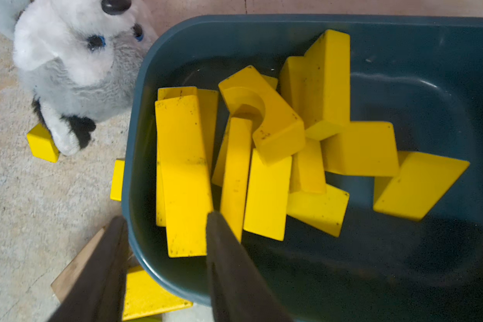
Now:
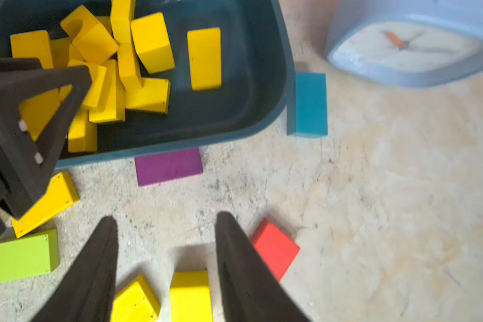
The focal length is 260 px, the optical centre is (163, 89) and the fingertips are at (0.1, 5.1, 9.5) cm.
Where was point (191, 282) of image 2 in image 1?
out of view
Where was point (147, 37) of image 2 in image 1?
[365, 154]
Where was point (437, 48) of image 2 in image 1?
out of view
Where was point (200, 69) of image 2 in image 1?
[399, 195]
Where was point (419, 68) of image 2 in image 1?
out of view
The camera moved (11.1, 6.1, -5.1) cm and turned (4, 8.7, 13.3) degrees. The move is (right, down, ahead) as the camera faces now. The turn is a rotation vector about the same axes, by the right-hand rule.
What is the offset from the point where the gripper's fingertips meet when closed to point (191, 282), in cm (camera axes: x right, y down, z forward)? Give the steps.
Same point in image 1: out of view, so can't triangulate
Depth ≈ 20.2 cm
Right of the camera ≈ 2.2 cm
Down from the camera ≈ 14.1 cm
Offset = (right, down, depth) - fingertips = (2.2, 14.1, 20.2) - (0.1, 5.1, 9.5) = (2.1, 9.0, 10.7) cm
Between the fingers? no
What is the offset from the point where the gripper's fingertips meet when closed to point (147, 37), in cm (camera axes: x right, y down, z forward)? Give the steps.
Same point in image 1: (365, 154)
Lens distortion: small
Without the rotation = (365, 154) rotated by (-4, -8.7, -13.3) degrees = (321, 126)
Shift in x = 321 - 147 = 174 px
Pixels from centre = 321 - 163 = 158 px
Depth = (focal length * move right - pixels from centre * move ahead) / shift = (260 * 11.1 - 158 * (-5.1)) / 174 = (2886 - (-805.8)) / 174 = 3691.8 / 174 = 21.2 cm
Right of the camera ≈ -1.3 cm
Down from the camera ≈ -4.0 cm
Offset = (right, down, depth) - fingertips = (-1.3, -4.0, 21.2) - (0.1, 5.1, 9.5) = (-1.4, -9.1, 11.7) cm
Between the fingers? no
